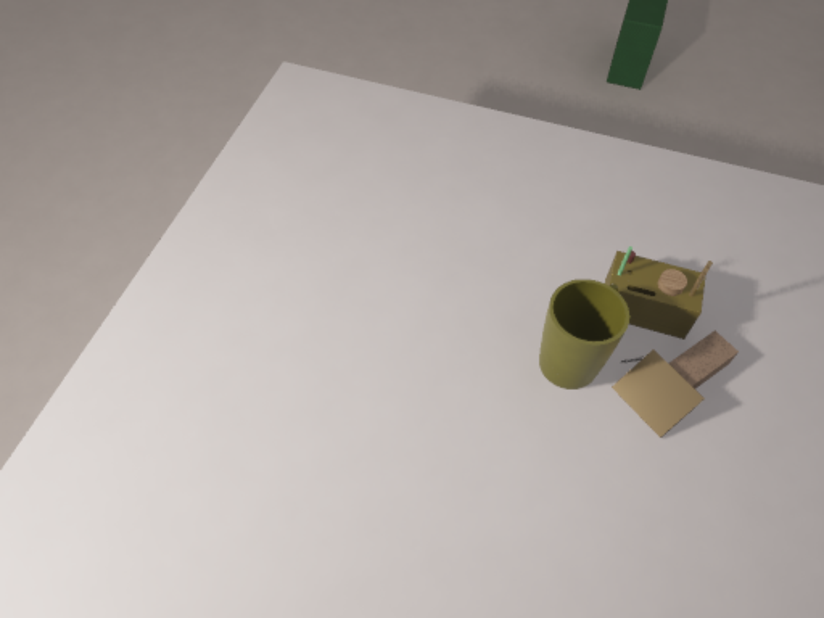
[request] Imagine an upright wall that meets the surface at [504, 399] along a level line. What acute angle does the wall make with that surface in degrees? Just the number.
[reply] 90
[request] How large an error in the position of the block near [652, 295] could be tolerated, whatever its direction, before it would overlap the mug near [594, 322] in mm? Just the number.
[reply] 11
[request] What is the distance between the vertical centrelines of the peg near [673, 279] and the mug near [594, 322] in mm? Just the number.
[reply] 158
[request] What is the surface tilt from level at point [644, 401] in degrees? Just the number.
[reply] 32
